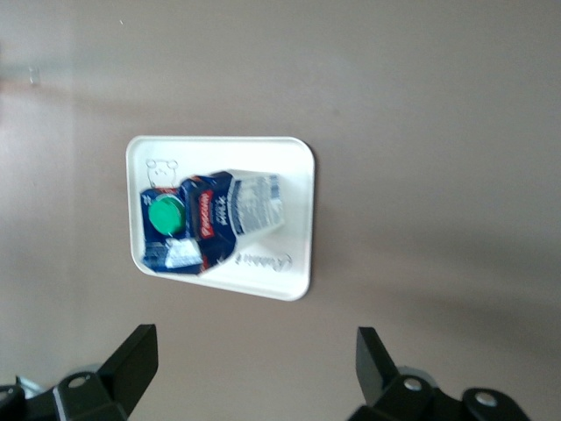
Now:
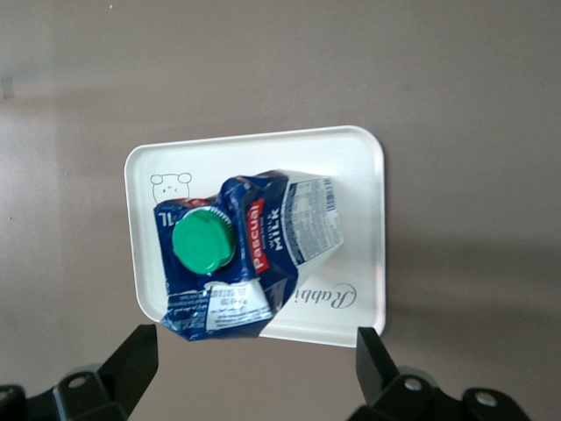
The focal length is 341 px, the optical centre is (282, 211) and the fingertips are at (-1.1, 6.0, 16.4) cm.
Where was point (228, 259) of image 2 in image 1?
[180, 227]
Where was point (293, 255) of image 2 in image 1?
[234, 229]
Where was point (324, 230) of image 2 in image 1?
[266, 213]
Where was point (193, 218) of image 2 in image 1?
[161, 202]
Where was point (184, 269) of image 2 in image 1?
[156, 231]
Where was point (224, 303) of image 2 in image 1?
[177, 253]
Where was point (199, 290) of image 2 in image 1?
[164, 245]
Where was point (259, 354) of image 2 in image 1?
[221, 301]
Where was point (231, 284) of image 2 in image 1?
[181, 242]
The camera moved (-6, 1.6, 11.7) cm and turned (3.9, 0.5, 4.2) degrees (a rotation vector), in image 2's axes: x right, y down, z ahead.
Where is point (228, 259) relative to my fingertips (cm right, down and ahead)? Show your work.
Match in image 1: (180, 227)
Lens distortion: small
With the camera's turn undone = (180, 227) rotated by (-3.9, -0.5, -4.2) degrees = (178, 258)
Parallax in x = 178 - 228 = -50 px
Pixels from centre = 178 - 282 = -104 px
Depth = (focal length * move right - pixels from centre * move ahead) / parallax = (341 * (-6) - (-104) * 11.7) / (-50) = (-2046 - (-1216.8)) / (-50) = -829.2 / (-50) = 16.6 cm
Right of the camera = (x - centre x) * depth / focal length = (228 - 282) * 16.6 / 341 = -2.6 cm
Down from the camera = (y - centre y) * depth / focal length = (259 - 211) * 16.6 / 341 = 2.3 cm
Offset = (right, down, depth) - fingertips = (-2.6, 2.3, 16.6) - (-1.1, 6.0, 16.4) = (-1.5, -3.7, 0.2) cm
Is that point where the fingertips would close? no
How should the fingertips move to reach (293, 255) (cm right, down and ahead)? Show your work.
Match in image 1: (234, 229)
Lens distortion: small
With the camera's turn undone = (234, 229) rotated by (-3.9, -0.5, -4.2) degrees = (233, 256)
Parallax in x = 233 - 293 = -60 px
Pixels from centre = 233 - 282 = -49 px
Depth = (focal length * move right - pixels from centre * move ahead) / parallax = (341 * (-6) - (-49) * 11.7) / (-60) = (-2046 - (-573.3)) / (-60) = -1472.7 / (-60) = 24.5 cm
Right of the camera = (x - centre x) * depth / focal length = (293 - 282) * 24.5 / 341 = 0.8 cm
Down from the camera = (y - centre y) * depth / focal length = (255 - 211) * 24.5 / 341 = 3.2 cm
Offset = (right, down, depth) - fingertips = (0.8, 3.2, 24.5) - (-1.1, 6.0, 16.4) = (1.9, -2.8, 8.1) cm
Is that point where the fingertips would close? no
